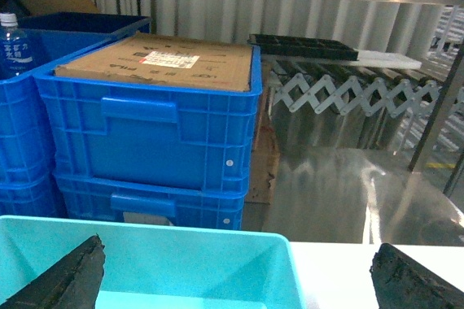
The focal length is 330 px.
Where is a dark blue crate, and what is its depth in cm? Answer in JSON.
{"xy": [102, 200], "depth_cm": 53.9}
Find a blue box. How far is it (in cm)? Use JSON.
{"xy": [218, 293], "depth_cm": 38.8}
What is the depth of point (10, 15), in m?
0.686
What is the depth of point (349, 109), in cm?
136.1
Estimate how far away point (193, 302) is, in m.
0.386
